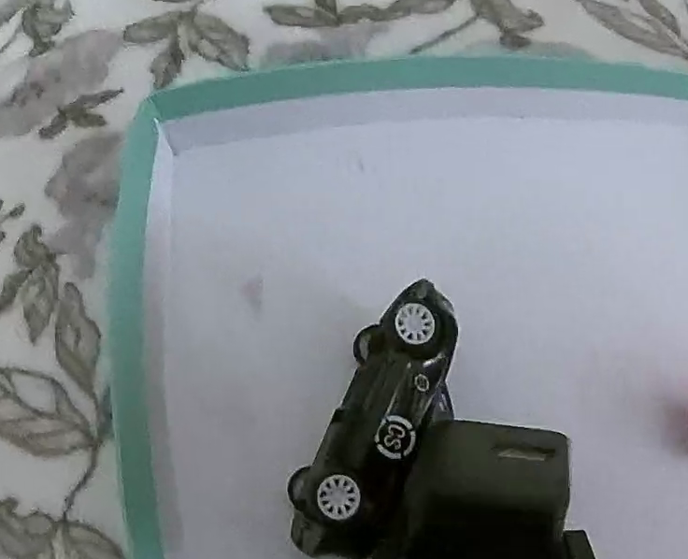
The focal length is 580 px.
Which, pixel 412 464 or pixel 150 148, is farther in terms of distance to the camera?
pixel 150 148

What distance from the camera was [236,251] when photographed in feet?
0.59

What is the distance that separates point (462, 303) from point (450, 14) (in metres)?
0.14

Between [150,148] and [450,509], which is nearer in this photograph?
[450,509]

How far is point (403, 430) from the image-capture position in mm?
127

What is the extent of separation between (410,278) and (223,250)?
0.195 ft

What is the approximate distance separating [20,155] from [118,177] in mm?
54

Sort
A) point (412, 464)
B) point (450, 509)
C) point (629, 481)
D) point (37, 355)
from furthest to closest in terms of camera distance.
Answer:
point (37, 355) → point (629, 481) → point (412, 464) → point (450, 509)

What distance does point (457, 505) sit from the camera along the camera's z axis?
0.287 feet

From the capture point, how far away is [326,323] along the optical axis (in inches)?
6.69

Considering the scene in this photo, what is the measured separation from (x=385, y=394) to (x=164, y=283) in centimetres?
8.4

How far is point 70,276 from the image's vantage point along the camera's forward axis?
0.603ft

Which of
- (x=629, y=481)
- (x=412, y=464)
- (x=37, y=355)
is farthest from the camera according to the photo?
(x=37, y=355)

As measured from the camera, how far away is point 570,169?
0.19 metres

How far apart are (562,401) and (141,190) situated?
0.14m

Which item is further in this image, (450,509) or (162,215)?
(162,215)

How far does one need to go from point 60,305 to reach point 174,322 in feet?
0.15

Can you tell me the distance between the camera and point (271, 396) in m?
0.16

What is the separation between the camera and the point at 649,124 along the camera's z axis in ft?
0.66

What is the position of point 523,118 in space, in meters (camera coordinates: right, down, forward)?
(0.062, -0.062, 0.200)

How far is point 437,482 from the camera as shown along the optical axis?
0.09m

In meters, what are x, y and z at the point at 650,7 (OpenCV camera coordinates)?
(0.142, -0.149, 0.241)

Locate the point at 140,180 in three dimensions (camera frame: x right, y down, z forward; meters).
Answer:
(-0.063, -0.032, 0.167)
